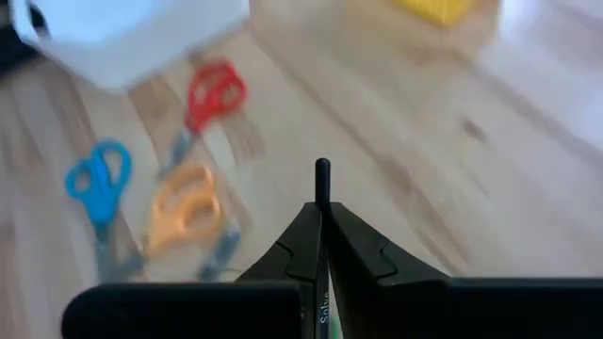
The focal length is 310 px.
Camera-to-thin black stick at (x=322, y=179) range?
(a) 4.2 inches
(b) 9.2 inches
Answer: a
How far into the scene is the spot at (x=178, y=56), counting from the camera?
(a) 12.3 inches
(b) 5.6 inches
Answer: a
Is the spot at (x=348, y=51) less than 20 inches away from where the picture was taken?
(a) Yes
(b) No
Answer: a
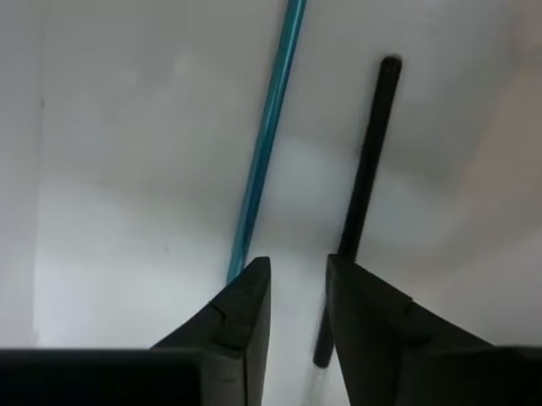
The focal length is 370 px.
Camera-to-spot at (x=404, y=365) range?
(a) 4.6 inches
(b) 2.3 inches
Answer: b
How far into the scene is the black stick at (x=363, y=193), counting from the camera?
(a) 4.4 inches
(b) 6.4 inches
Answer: a
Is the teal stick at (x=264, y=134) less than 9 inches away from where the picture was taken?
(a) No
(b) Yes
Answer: b
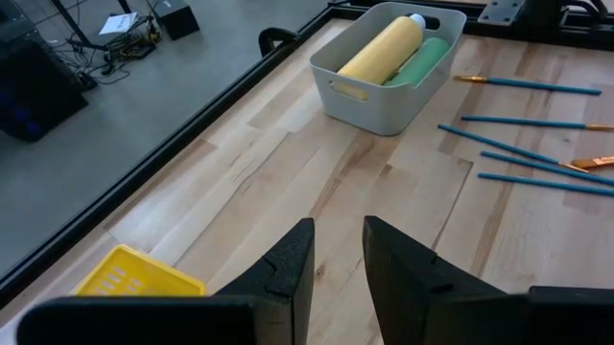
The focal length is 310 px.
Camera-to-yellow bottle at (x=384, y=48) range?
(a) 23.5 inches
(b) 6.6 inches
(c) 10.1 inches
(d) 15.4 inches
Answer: d
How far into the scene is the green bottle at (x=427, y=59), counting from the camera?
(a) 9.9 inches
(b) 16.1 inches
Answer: b
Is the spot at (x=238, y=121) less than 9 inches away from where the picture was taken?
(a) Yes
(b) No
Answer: b
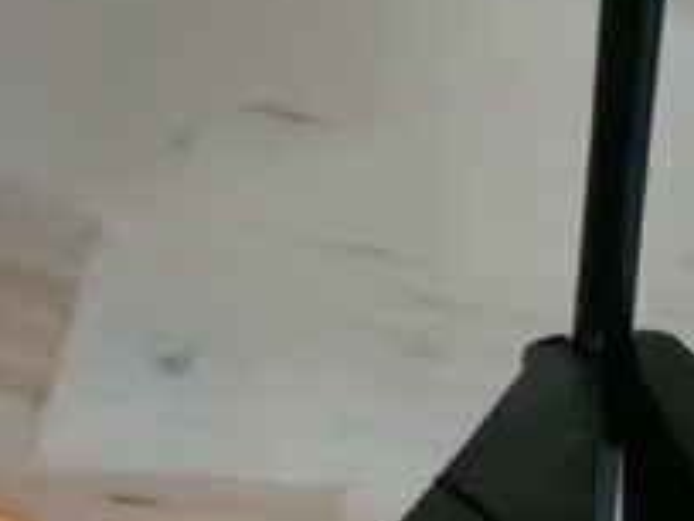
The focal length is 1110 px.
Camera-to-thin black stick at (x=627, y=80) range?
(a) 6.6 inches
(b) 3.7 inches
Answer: b
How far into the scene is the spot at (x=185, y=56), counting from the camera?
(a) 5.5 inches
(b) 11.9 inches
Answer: a
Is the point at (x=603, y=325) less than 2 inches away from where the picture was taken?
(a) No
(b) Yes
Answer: a
